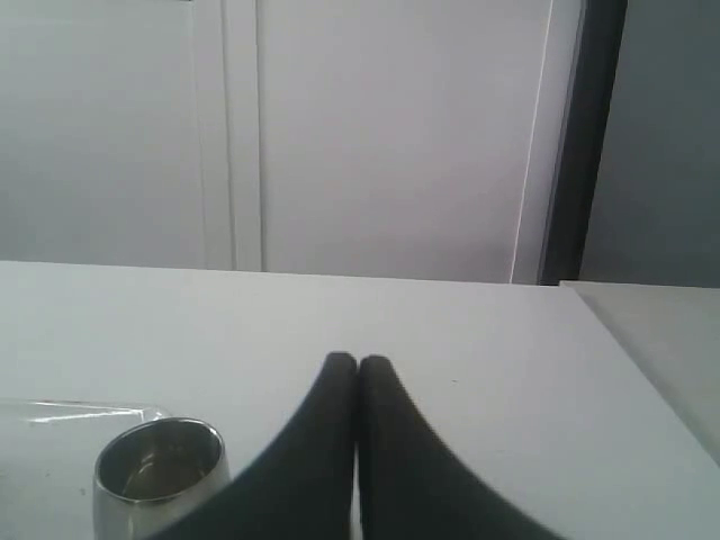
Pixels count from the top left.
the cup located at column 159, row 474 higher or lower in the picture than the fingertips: lower
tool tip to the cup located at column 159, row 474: 265 mm
